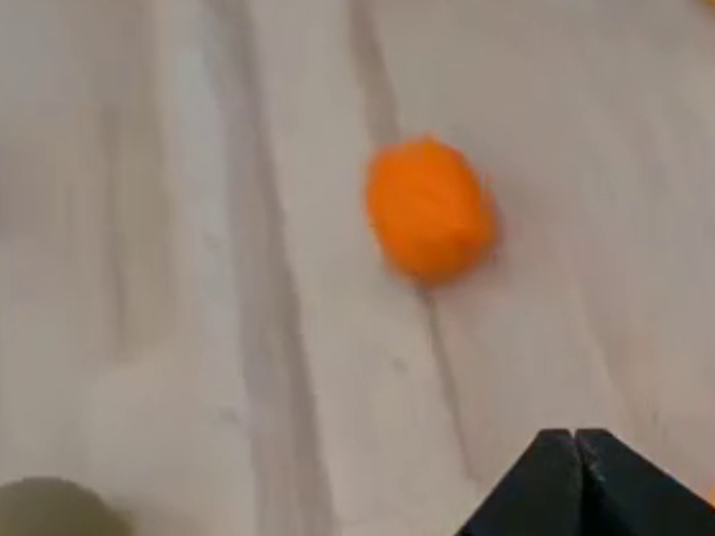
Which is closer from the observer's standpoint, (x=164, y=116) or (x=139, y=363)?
(x=139, y=363)

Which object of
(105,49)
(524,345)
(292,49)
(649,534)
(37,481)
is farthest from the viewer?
(105,49)

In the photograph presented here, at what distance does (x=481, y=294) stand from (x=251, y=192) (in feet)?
0.33

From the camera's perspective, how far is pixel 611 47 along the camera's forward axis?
266mm

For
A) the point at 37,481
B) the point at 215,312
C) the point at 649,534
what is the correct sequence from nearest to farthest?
the point at 649,534, the point at 37,481, the point at 215,312

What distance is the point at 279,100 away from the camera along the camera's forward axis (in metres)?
0.32

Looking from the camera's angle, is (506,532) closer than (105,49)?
Yes

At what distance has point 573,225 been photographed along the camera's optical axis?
0.821ft

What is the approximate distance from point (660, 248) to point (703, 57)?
0.07m

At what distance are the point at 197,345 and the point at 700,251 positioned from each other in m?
0.17

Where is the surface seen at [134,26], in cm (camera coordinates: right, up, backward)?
(-9.2, 10.1, -37.5)

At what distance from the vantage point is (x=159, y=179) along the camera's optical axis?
337 mm

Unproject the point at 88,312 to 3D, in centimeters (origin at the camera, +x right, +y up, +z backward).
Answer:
(-9.9, -1.8, -32.9)

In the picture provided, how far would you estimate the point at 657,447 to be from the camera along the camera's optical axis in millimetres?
215

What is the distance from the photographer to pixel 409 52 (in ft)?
0.99

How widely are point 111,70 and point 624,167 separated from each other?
8.93 inches

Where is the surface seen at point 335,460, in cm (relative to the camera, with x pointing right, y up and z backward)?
(-0.6, -6.1, -26.0)

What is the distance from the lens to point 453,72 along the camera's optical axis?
0.955 feet

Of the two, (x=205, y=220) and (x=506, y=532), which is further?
(x=205, y=220)

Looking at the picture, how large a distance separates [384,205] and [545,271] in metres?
0.05

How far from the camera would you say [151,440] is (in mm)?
294

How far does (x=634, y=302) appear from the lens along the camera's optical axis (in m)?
0.23

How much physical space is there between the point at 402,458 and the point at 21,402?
15.8 cm
